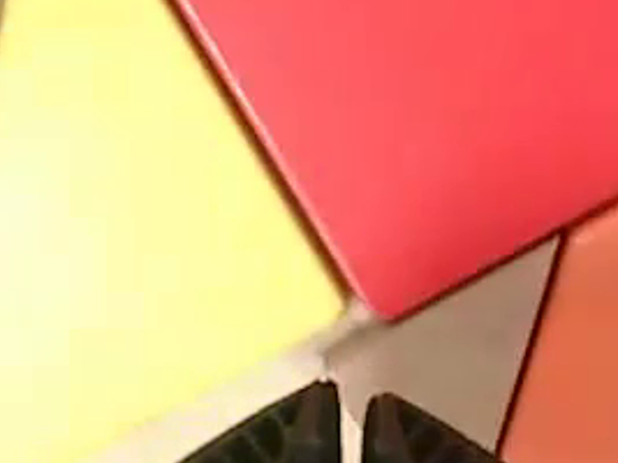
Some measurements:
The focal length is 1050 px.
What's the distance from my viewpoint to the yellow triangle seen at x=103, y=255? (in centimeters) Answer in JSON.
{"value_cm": 13.9}
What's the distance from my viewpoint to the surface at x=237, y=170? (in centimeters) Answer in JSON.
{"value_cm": 13.5}
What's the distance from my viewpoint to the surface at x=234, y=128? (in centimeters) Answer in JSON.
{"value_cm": 13.4}
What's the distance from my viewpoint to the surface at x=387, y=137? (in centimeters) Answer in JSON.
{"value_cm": 13.1}
